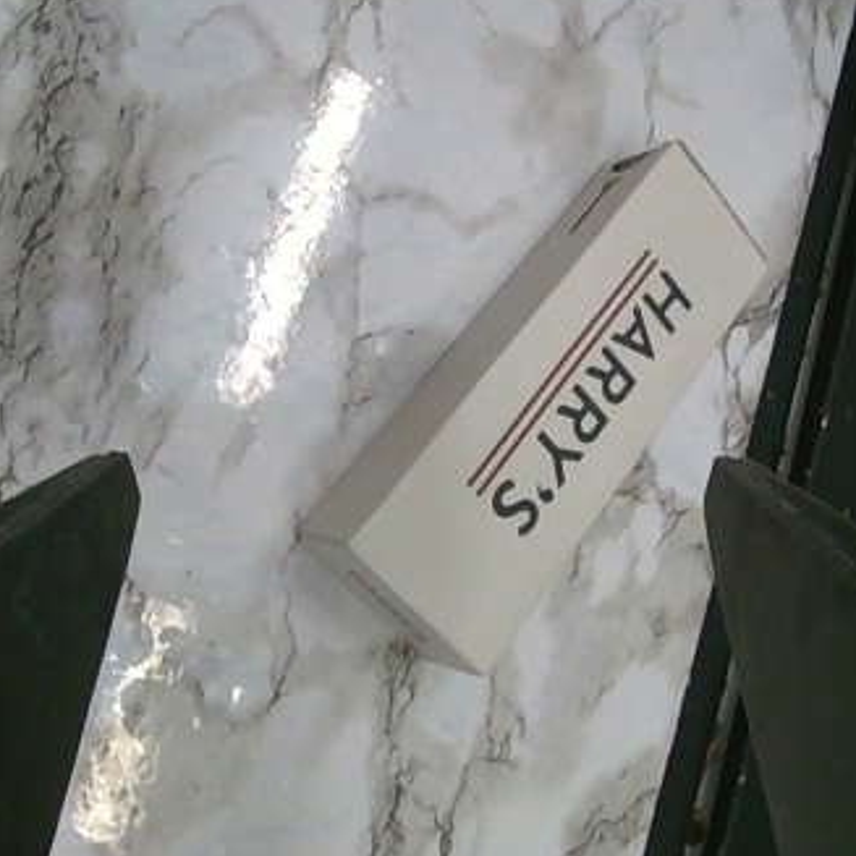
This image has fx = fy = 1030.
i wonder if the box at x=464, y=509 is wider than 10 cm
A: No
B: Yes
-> A
